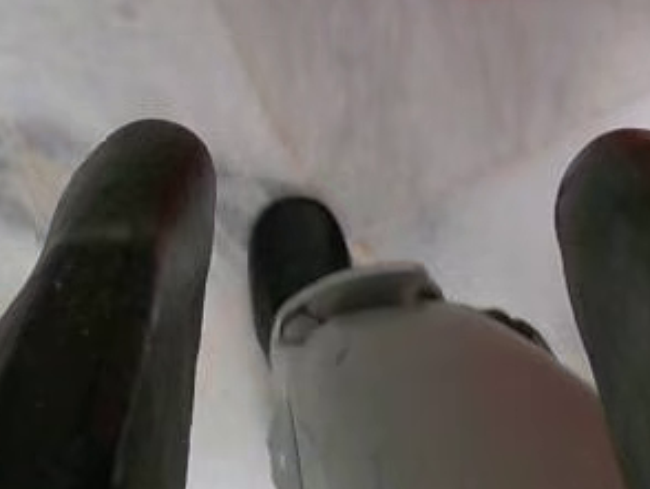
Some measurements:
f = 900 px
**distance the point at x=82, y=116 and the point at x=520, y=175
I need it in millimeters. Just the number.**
306

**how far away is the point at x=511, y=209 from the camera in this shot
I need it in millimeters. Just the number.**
630

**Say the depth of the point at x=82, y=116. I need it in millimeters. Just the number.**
610

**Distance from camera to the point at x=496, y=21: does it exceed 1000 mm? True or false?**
False

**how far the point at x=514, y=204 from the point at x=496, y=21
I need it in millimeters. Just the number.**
130

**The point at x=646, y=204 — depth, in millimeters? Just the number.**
88

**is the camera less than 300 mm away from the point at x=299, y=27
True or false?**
False

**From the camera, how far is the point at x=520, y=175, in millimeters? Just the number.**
628

